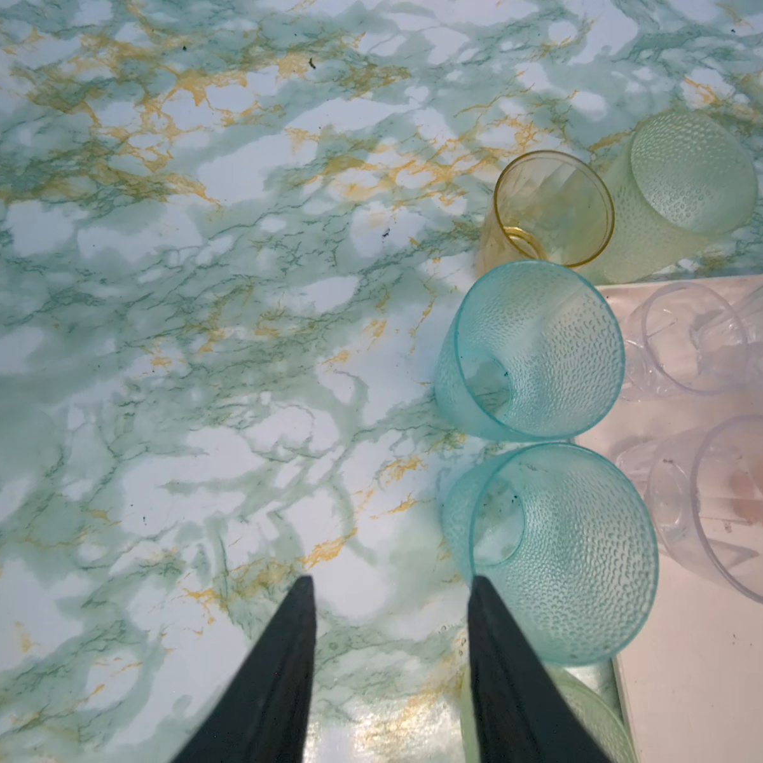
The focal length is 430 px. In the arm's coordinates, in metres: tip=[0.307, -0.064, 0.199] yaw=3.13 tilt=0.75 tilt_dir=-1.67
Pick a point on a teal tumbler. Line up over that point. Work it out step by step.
Teal tumbler: pixel (547, 520)
Where the gripper would land: (359, 527)
Gap right in the image ≈ 0.112 m
Gap up in the image ≈ 0.004 m
Image right, in the arm's axes = (cos(yaw), sin(yaw)) = (cos(3.13), sin(3.13)) = (-1.000, 0.012)
Image up, in the arm's axes = (-sin(yaw), cos(yaw)) = (-0.012, -1.000)
Move = gap right · image right + gap up · image up = 0.112 · (-1.000, 0.012) + 0.004 · (-0.012, -1.000) = (-0.112, -0.003) m
Goal = tip + move = (0.307, -0.064) + (-0.112, -0.003) = (0.195, -0.067) m
Distance to move = √((-0.112)² + (-0.003)²) = 0.112 m
Lined up before moving (within 0.02 m)? 0.112 ≥ 0.02, so no
